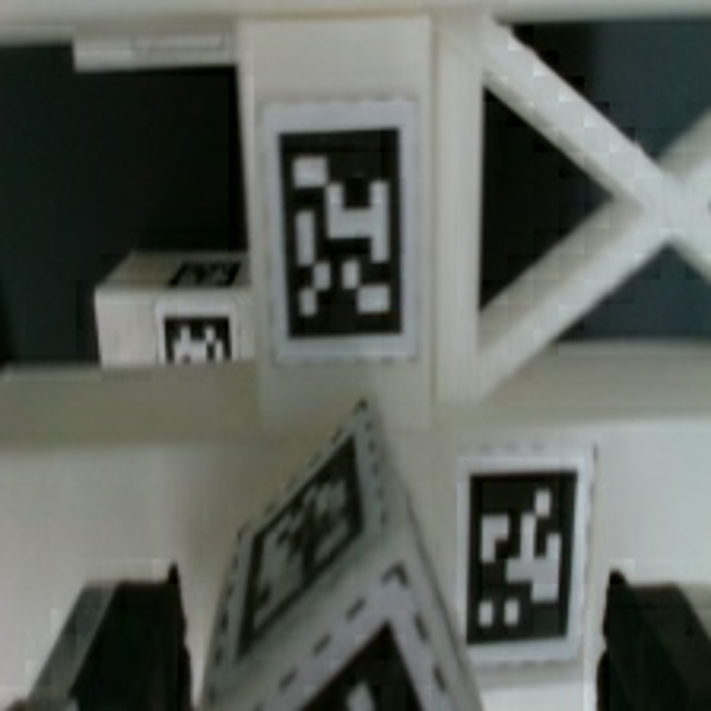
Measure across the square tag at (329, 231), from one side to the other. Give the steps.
Real size ≈ 2.4 cm
Edges: (271, 231), (414, 231)
Size in the image = 414 − 271 = 143 px
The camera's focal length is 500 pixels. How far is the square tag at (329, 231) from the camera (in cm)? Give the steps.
Depth = focal length × real size / size in the image = 500 × 2.4 / 143 = 8.4 cm
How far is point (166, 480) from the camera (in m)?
0.090
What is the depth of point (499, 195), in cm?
18.0
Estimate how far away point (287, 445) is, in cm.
8.9
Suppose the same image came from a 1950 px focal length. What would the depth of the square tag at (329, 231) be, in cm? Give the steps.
Depth = focal length × real size / size in the image = 1950 × 2.4 / 143 = 32.7 cm
